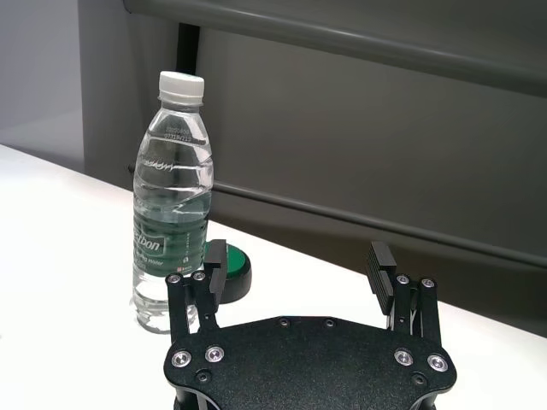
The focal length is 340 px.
(1) At what distance from the camera does the bottle @ (x=172, y=206) appear? Report lengths in inches.
Solution: 10.0
(2) What's the camera's distance to the surface at (x=136, y=378)? Report lengths in inches.
Solution: 10.4
(3) Say how far the surface at (x=482, y=273) is from the surface at (x=136, y=378). Report lengths in inches.
Solution: 37.1
(4) For the surface at (x=221, y=129) and the surface at (x=155, y=83), whose distance to the camera is larger?
Solution: surface at (x=221, y=129)
(5) How far back from the lens is the surface at (x=355, y=131)? Report lengths in inches.
Solution: 33.3
(6) How far away does the surface at (x=375, y=175) sit from the point where this was shot? Report lengths in inches.
Solution: 34.5
(7) How far away does the surface at (x=482, y=273) sit from the point where this was shot? Report lengths in inches.
Solution: 36.1
